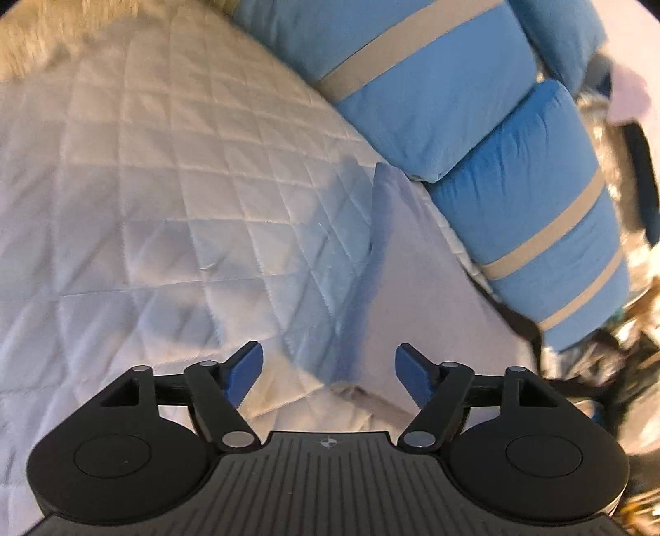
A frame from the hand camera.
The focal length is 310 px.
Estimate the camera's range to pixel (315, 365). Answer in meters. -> 0.180 meters
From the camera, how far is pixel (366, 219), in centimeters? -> 27.4 centimeters
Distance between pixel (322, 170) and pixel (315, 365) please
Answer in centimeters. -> 16.9 centimeters
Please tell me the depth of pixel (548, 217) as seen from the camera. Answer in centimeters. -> 39.1 centimeters
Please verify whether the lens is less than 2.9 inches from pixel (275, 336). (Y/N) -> N
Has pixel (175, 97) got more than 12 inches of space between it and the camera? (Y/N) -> N
